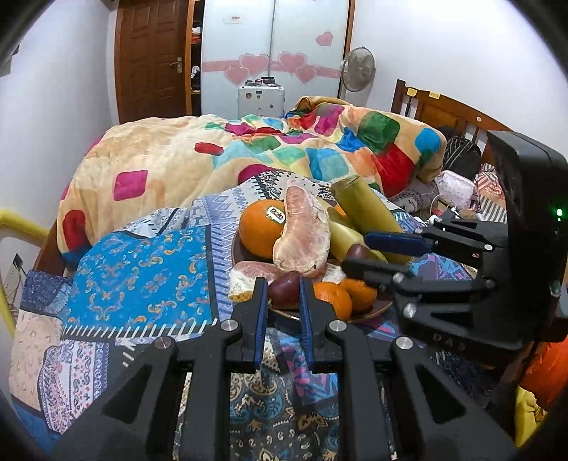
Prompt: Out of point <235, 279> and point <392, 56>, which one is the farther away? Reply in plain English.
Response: Of the two, point <235, 279> and point <392, 56>, the farther is point <392, 56>.

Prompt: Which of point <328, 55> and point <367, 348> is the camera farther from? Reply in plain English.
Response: Of point <328, 55> and point <367, 348>, the camera is farther from point <328, 55>.

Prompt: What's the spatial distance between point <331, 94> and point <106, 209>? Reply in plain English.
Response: Measured in 3D, the distance from point <331, 94> to point <106, 209> is 218.0 centimetres.

